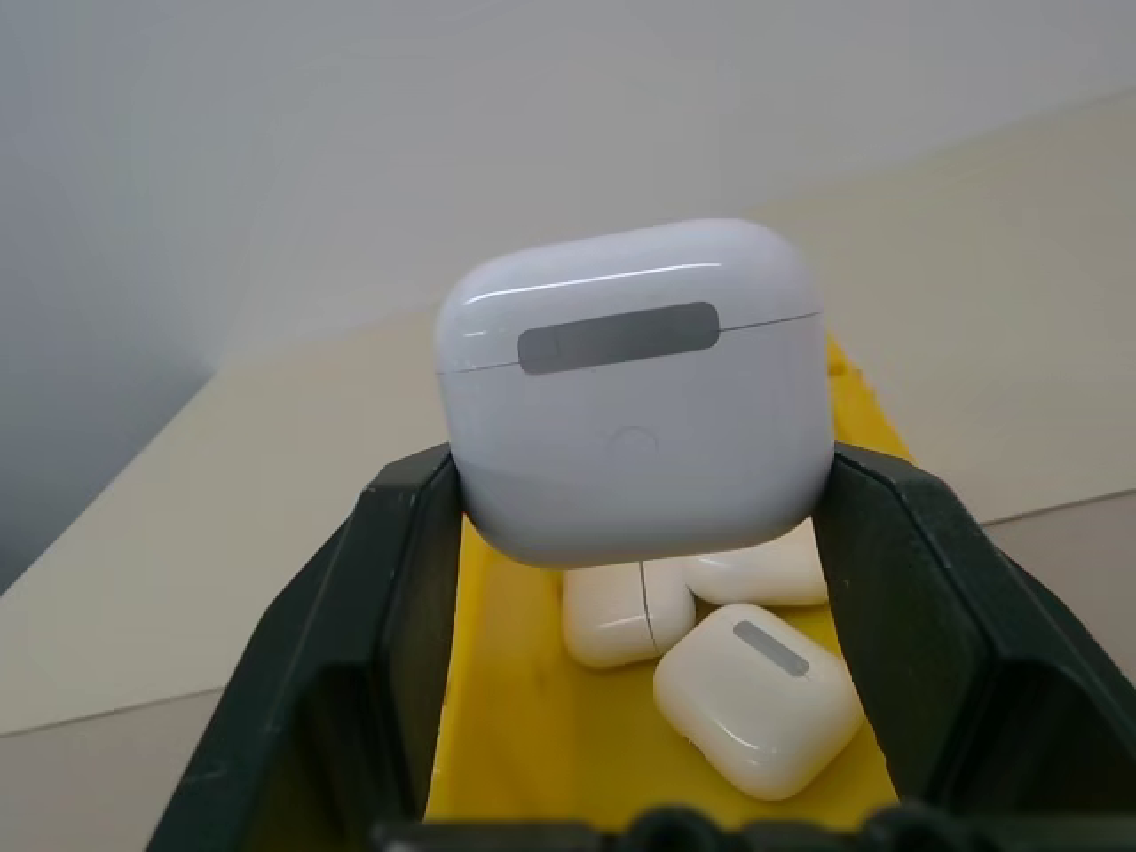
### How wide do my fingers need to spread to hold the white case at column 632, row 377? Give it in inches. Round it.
Looks like 2 inches.

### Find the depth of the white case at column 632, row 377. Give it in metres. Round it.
The depth is 0.08 metres.

